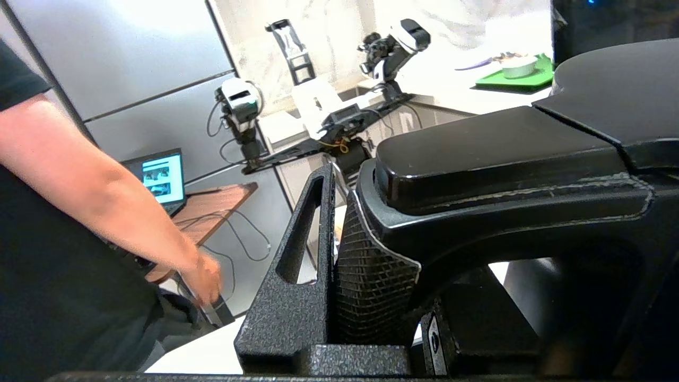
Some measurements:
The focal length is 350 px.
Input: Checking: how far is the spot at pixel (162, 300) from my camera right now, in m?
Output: 0.60 m
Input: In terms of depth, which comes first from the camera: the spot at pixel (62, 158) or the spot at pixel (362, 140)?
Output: the spot at pixel (62, 158)
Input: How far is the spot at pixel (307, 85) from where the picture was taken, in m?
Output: 1.45 m
